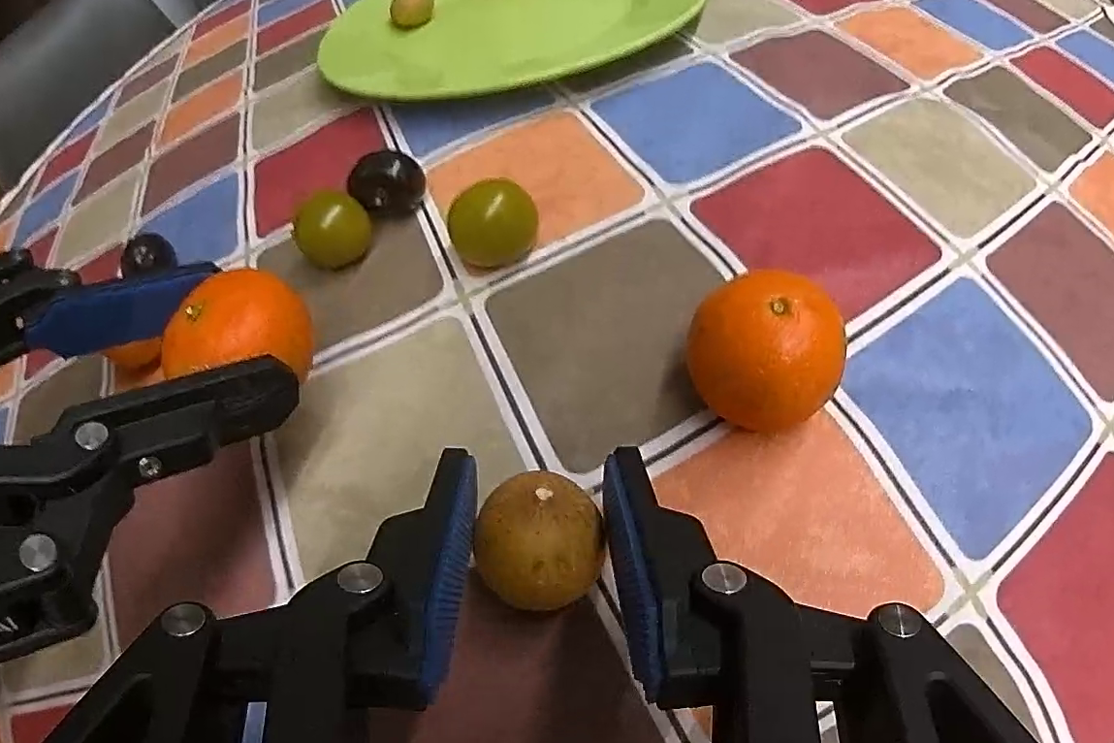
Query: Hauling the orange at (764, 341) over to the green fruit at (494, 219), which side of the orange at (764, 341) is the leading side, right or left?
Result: left
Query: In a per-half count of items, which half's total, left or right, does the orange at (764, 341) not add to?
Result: left
